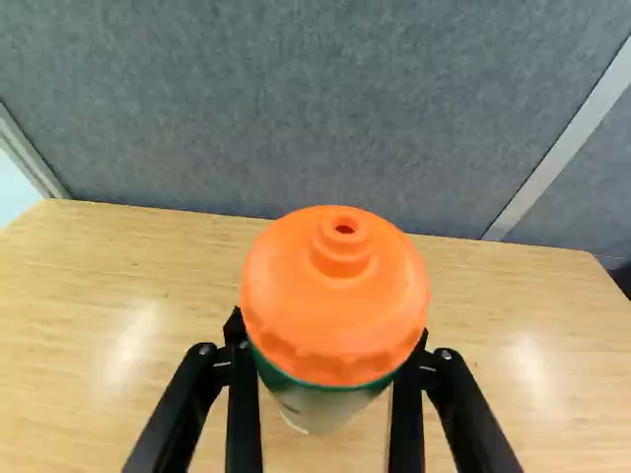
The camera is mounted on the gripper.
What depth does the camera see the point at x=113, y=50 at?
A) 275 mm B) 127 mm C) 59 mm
A
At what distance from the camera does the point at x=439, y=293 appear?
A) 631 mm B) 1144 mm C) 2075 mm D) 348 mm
D
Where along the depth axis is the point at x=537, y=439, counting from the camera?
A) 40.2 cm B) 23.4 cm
B
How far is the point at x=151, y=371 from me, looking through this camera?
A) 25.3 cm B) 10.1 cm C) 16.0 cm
A
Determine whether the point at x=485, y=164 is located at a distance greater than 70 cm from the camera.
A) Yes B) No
B
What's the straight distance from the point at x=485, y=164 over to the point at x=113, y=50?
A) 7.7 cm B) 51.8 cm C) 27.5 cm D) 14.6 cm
B
